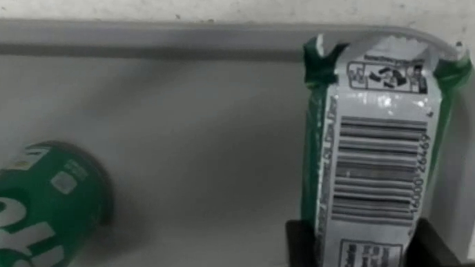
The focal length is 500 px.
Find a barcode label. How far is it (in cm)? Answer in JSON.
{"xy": [383, 145], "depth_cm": 14.0}
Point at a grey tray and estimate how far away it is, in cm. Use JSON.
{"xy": [171, 97], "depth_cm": 25.8}
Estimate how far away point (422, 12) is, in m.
0.226
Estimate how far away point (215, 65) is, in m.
0.246
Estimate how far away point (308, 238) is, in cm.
15.6
